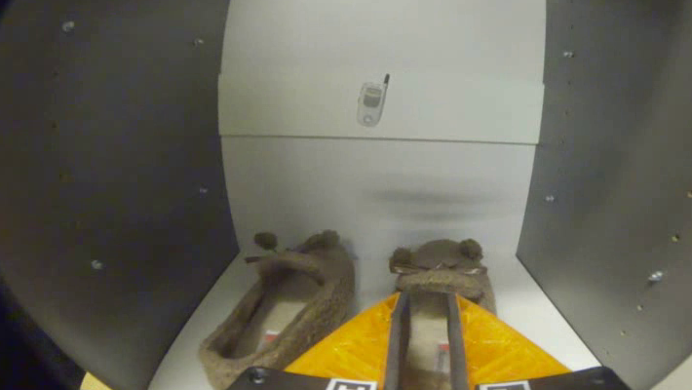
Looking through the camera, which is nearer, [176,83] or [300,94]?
[176,83]

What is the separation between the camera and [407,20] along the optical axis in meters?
0.26

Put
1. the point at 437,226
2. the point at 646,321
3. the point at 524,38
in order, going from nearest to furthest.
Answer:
the point at 646,321, the point at 524,38, the point at 437,226

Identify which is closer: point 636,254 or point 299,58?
point 636,254

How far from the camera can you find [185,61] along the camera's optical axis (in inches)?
9.80

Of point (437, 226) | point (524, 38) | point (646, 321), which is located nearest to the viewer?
point (646, 321)

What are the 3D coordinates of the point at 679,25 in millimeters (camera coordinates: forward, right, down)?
(69, 160, -101)

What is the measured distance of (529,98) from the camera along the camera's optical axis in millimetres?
259

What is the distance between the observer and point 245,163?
0.34m

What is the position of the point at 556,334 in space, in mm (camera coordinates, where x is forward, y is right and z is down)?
(195, 157, 138)

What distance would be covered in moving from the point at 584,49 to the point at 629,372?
0.922 ft

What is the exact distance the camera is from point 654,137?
111 mm

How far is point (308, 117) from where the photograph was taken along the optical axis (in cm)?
31.2

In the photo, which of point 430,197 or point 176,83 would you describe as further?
point 430,197

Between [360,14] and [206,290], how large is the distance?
35.0 cm

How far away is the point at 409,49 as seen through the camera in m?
0.27

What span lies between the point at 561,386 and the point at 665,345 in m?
0.12

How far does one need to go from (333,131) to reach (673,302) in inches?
12.51

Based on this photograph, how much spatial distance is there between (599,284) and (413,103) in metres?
0.24

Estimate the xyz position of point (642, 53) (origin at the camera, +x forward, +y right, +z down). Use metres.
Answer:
(0.107, 0.166, -0.096)

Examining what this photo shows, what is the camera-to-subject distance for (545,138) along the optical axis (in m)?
0.26

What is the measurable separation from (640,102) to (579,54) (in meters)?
0.09

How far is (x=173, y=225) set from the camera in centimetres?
25.9
